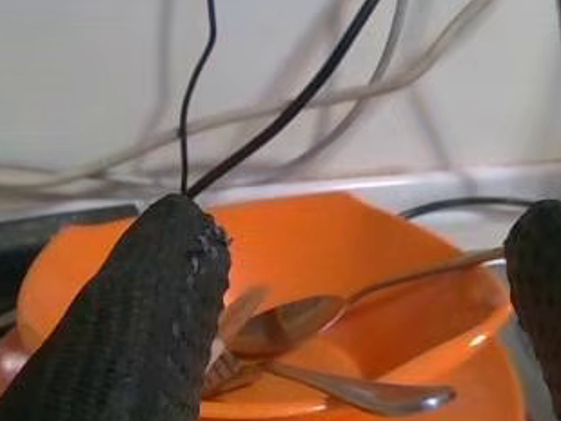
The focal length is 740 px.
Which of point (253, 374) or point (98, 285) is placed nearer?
point (98, 285)

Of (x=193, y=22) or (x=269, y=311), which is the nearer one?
(x=269, y=311)

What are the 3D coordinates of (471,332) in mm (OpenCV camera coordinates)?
(66, 42, 250)

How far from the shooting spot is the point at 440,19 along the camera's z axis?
1.630 ft

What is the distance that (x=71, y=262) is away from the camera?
0.333 metres

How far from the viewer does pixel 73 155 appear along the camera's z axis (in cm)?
47.5

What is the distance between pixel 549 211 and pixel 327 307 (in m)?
0.257

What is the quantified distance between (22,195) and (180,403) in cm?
41.1

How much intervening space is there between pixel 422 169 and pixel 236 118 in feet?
0.504

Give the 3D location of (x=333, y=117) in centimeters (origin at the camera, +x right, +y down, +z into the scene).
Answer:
(3.6, -6.5, 50.4)

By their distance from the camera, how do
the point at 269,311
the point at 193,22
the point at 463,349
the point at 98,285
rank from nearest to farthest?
the point at 98,285 < the point at 463,349 < the point at 269,311 < the point at 193,22

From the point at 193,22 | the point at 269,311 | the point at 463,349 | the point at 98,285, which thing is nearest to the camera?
the point at 98,285

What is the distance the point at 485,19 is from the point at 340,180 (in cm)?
15.3

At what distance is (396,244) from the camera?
35.8cm

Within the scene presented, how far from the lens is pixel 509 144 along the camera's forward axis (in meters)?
0.542

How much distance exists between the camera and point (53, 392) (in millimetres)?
65

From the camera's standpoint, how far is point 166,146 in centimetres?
46.4

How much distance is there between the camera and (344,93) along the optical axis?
0.446 metres

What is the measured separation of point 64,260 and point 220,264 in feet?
0.804

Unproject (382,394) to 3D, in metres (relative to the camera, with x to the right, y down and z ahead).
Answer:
(0.029, 0.052, 0.207)

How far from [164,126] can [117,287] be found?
1.350ft

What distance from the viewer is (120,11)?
1.485ft

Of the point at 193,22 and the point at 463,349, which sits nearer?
the point at 463,349
